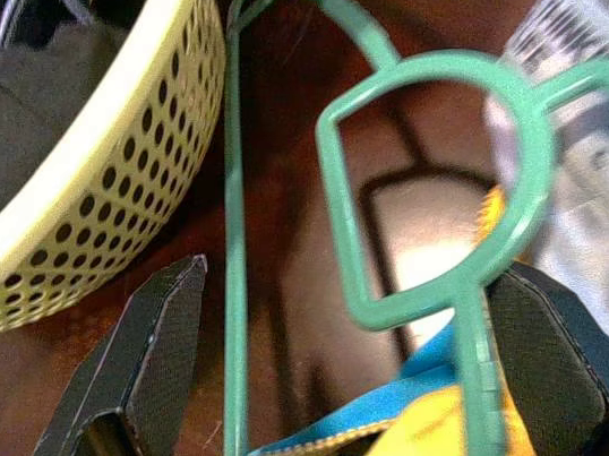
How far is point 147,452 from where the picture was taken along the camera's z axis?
2.78 inches

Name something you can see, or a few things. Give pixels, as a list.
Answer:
- teal hanger [442,182]

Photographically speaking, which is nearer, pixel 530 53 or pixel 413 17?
pixel 530 53

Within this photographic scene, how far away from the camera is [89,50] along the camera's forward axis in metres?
0.132

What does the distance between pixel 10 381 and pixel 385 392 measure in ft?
0.586

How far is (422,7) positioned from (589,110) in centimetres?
12.0

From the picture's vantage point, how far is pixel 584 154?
4.26 inches

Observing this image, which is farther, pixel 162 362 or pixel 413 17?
pixel 413 17

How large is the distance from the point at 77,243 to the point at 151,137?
0.039m

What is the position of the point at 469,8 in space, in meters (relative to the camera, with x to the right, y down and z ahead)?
(0.069, -0.093, 0.192)

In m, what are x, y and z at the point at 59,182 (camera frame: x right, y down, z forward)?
(-0.057, -0.011, 0.108)

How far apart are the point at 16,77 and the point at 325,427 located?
138mm

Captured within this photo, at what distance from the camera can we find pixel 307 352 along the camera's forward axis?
17.1 centimetres

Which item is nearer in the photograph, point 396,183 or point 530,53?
point 530,53

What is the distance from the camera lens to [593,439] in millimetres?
69

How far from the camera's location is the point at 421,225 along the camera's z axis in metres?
0.169

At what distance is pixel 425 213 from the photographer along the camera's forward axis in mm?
170

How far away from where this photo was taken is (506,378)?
9.3 centimetres
